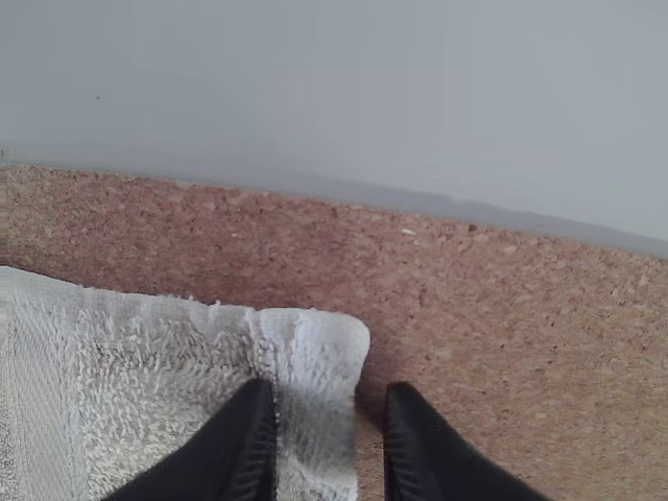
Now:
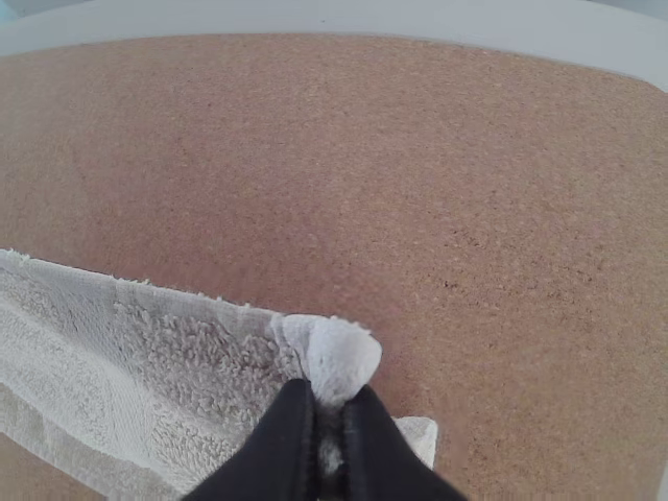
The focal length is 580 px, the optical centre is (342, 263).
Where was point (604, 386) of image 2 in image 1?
out of view
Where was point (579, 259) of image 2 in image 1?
out of view
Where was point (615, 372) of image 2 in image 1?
out of view
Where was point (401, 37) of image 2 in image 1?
[162, 158]
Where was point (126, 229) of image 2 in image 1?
out of view
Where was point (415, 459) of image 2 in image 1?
on the gripper
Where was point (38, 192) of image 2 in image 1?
out of view
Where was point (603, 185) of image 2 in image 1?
out of view
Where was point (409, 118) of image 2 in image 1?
hidden
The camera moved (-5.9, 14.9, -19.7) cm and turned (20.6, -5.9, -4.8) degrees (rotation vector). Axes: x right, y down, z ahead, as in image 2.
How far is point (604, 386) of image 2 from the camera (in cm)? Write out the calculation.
In image 1: out of view, so can't triangulate
Depth by eye ≈ 23.6 cm
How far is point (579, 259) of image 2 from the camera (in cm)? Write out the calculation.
In image 1: out of view, so can't triangulate
Depth by eye ≈ 25.3 cm
